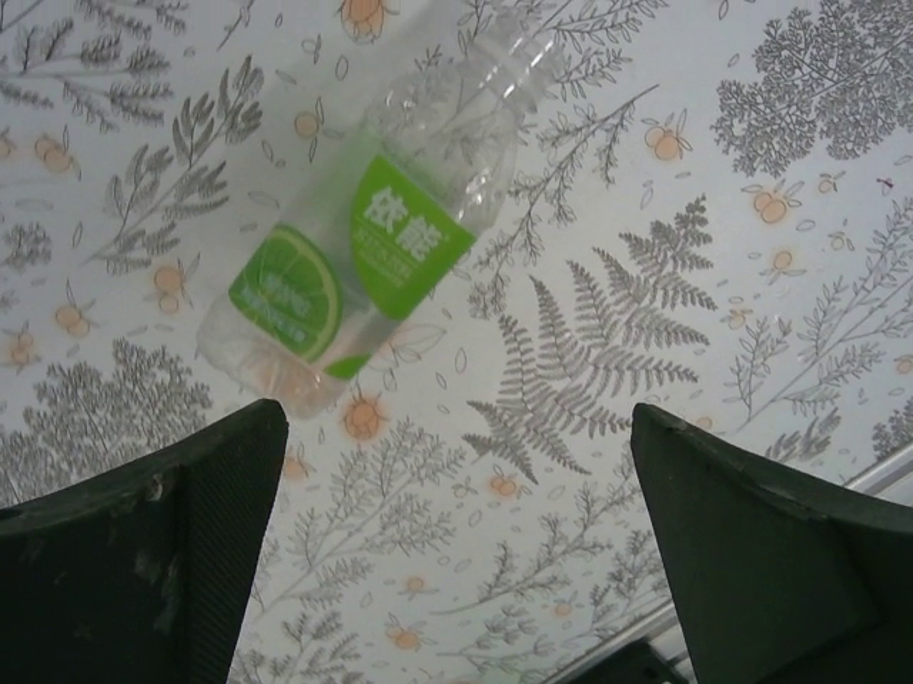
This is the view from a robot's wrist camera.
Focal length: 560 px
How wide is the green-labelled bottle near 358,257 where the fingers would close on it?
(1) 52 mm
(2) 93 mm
1
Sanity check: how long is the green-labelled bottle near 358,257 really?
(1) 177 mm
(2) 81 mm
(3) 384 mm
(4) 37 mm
1
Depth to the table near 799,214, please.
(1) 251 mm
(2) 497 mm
1
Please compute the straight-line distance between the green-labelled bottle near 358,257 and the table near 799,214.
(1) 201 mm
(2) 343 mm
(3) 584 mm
1
